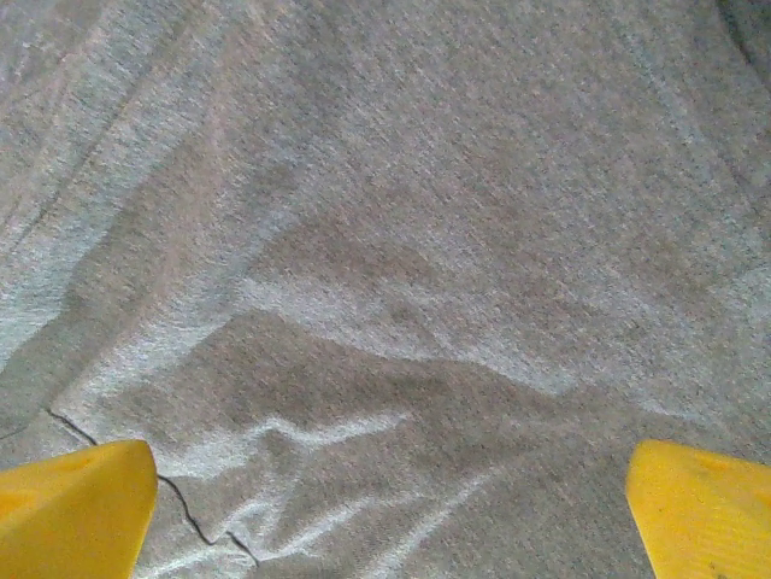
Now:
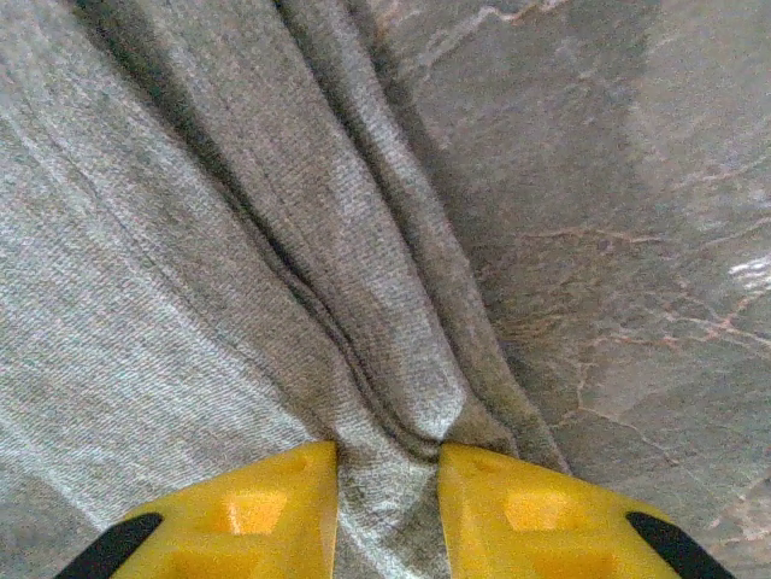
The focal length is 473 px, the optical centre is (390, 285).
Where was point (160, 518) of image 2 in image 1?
on the gripper
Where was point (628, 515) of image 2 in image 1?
on the gripper
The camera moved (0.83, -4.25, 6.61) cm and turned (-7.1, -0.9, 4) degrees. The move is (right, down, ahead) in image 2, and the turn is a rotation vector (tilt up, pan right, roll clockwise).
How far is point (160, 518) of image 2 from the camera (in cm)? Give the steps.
Same point in image 1: it moves with the camera, so can't triangulate
Depth ≈ 6.3 cm
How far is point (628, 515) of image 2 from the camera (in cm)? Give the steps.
Same point in image 1: it moves with the camera, so can't triangulate
Depth ≈ 6.3 cm
